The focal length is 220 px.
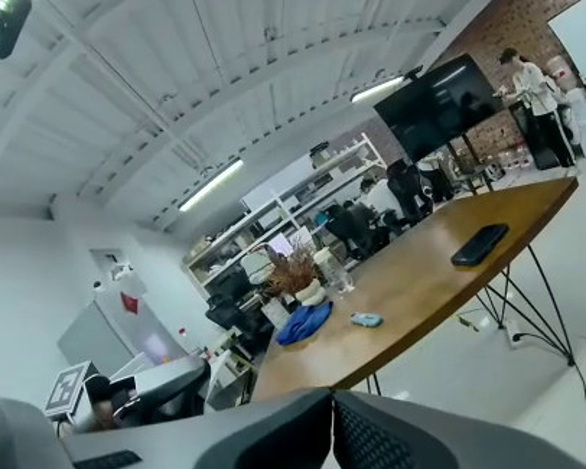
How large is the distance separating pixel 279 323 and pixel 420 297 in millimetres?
542

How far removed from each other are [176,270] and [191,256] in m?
0.385

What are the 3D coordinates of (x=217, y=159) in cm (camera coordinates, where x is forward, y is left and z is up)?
(366.0, 125.9, 125.4)

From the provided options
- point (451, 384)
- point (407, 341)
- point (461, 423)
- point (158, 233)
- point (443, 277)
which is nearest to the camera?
point (461, 423)

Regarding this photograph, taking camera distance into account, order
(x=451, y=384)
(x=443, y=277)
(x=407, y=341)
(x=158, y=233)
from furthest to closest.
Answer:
(x=158, y=233)
(x=451, y=384)
(x=443, y=277)
(x=407, y=341)

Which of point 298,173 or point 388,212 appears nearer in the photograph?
point 388,212

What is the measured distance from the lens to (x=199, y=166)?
3501 millimetres

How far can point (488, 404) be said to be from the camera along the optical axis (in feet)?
1.537

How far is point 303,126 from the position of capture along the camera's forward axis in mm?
3963

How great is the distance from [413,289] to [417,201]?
2.503 metres

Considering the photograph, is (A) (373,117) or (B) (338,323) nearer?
(B) (338,323)

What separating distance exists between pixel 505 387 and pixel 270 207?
3.866 m

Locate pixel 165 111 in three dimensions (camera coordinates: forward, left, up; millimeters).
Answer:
(2159, 1366, 1326)

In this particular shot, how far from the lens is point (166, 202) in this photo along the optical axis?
371.4 centimetres

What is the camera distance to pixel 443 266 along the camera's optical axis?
405mm

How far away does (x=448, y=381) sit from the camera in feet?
2.324

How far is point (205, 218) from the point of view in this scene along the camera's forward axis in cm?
416.8

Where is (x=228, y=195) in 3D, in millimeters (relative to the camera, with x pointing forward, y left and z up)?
(4150, 1189, 734)

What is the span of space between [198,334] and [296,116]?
377.6 cm

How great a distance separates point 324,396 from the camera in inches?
3.18

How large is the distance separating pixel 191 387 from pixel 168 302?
9.024ft

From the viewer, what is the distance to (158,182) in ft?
10.181

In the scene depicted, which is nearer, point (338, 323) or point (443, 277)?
point (443, 277)
